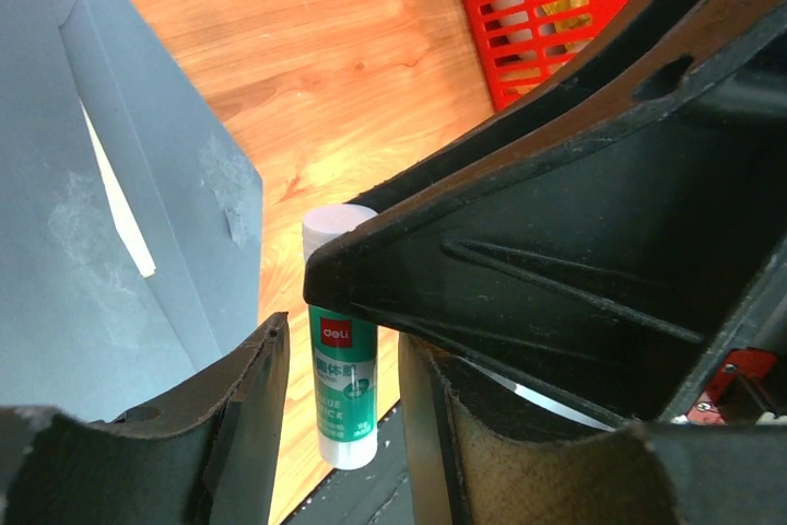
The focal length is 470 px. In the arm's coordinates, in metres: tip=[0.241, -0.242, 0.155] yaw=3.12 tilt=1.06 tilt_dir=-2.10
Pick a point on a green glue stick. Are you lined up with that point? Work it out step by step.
Green glue stick: at (345, 383)
Spot straight below the gripper: (342, 322)
Gap right in the image ≈ -0.012 m
Gap up in the image ≈ -0.014 m
Image right, in the arm's axes = (cos(yaw), sin(yaw)) = (cos(3.12), sin(3.12)) = (-1.000, 0.022)
Image up, in the arm's axes = (-sin(yaw), cos(yaw)) = (-0.022, -1.000)
Move = gap right × image right + gap up × image up = -0.012 × (-1.000, 0.022) + (-0.014) × (-0.022, -1.000) = (0.012, 0.014) m
New position = tip + move = (0.241, -0.242) + (0.012, 0.014) = (0.253, -0.228) m
Distance to move = √(0.012² + 0.014²) = 0.018 m
Lined up (within 0.02 m)? 0.018 < 0.02, so yes
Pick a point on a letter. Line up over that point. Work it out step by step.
Letter: at (121, 213)
Spot straight below the gripper: (342, 322)
Gap right in the image ≈ -0.024 m
Gap up in the image ≈ 0.040 m
Image right, in the arm's axes = (cos(yaw), sin(yaw)) = (cos(3.12), sin(3.12)) = (-1.000, 0.022)
Image up, in the arm's axes = (-sin(yaw), cos(yaw)) = (-0.022, -1.000)
Move = gap right × image right + gap up × image up = -0.024 × (-1.000, 0.022) + 0.040 × (-0.022, -1.000) = (0.023, -0.041) m
New position = tip + move = (0.241, -0.242) + (0.023, -0.041) = (0.264, -0.283) m
Distance to move = √(0.023² + (-0.041)²) = 0.047 m
Already lined up (within 0.02 m)? 0.047 ≥ 0.02, so no
